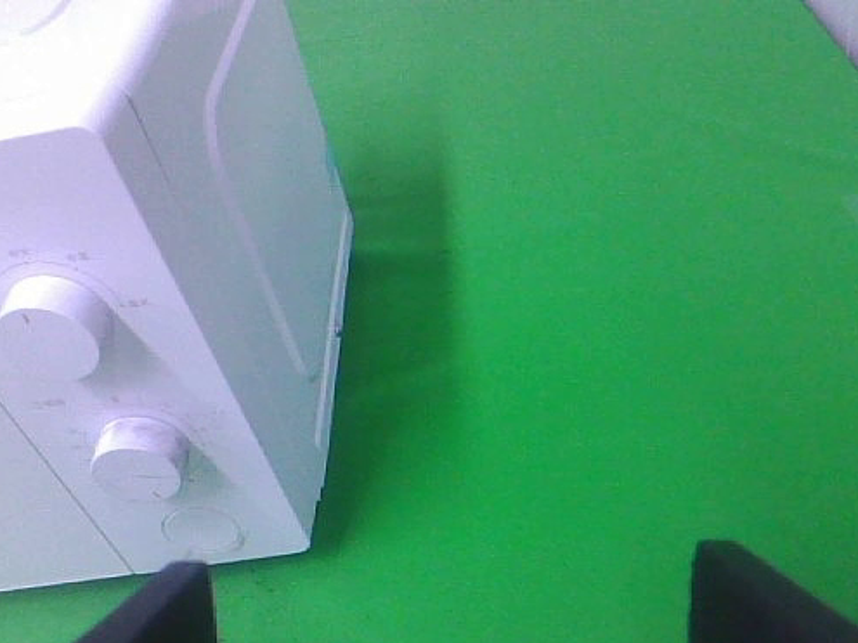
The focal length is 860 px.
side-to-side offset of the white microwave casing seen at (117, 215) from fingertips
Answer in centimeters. It comes to 10 cm left.
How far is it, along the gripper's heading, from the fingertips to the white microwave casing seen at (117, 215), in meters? Around 0.19 m to go.
